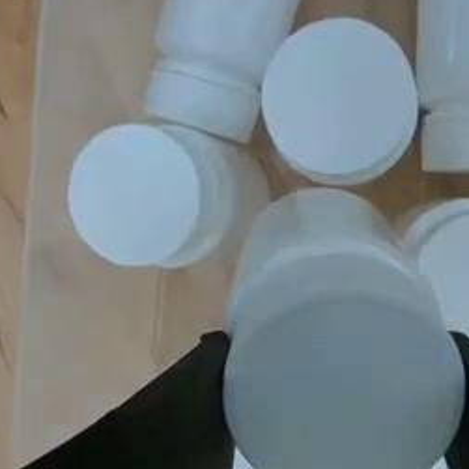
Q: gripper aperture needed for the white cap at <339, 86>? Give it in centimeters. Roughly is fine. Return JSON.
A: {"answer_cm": 4}
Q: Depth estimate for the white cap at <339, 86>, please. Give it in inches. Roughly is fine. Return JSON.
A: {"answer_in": 5}
